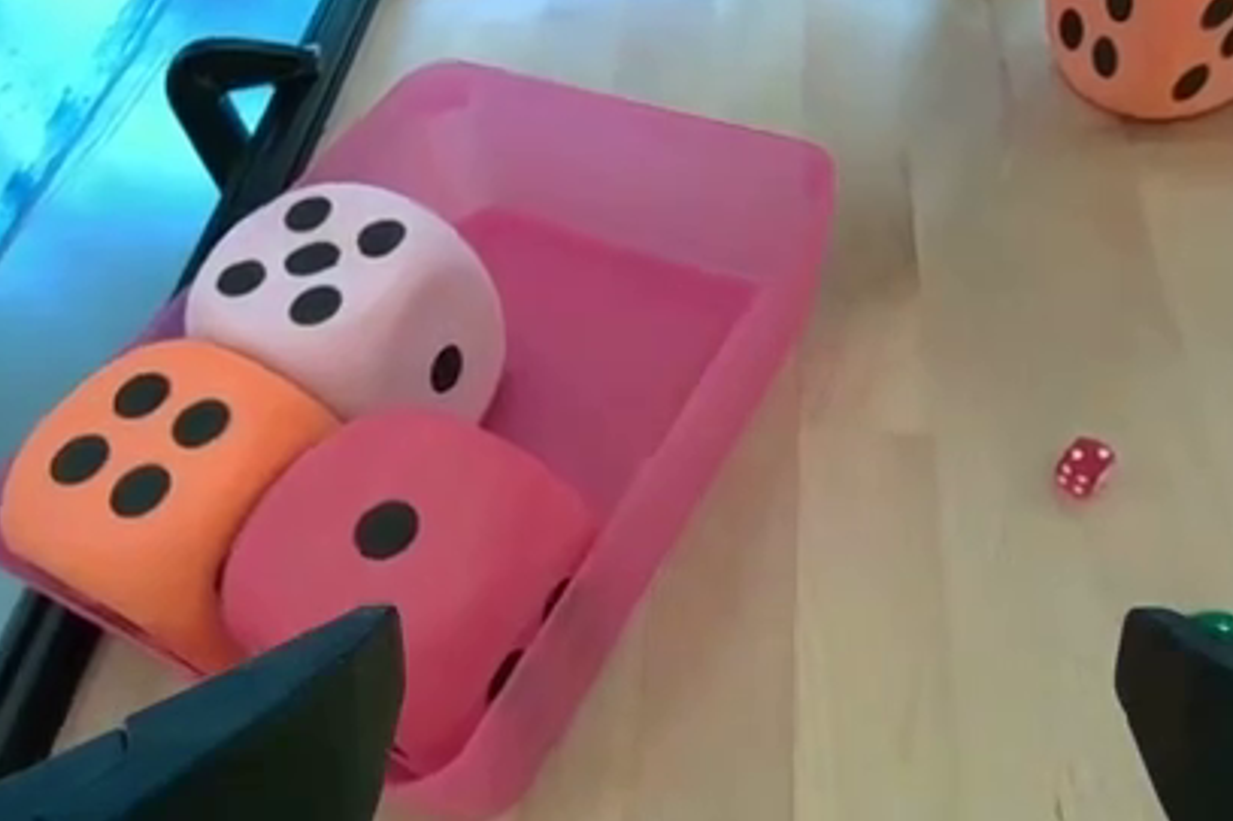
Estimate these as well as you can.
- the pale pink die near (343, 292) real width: 0.096 m.
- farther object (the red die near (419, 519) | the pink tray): The pink tray.
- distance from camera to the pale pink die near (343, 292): 0.294 m.
